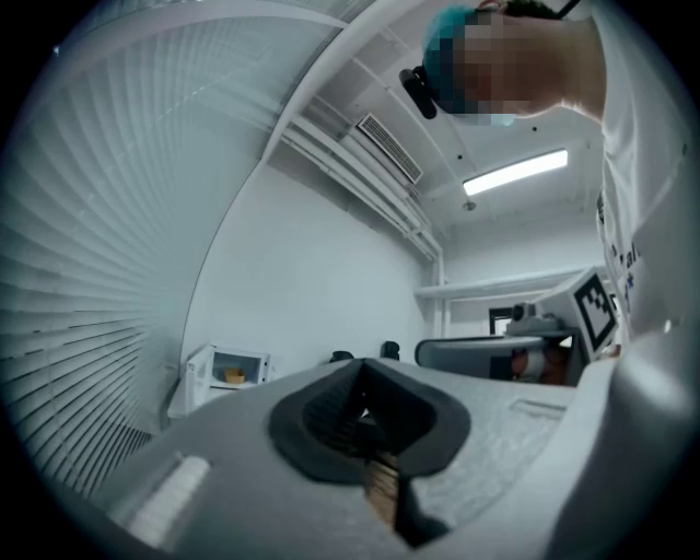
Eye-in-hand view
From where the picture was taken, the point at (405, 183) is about 198 centimeters away.
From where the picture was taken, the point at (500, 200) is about 218 centimeters away.
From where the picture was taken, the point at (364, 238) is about 245 centimeters away.
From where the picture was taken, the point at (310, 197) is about 191 centimeters away.
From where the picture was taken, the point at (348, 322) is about 201 centimeters away.
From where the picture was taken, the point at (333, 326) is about 185 centimeters away.
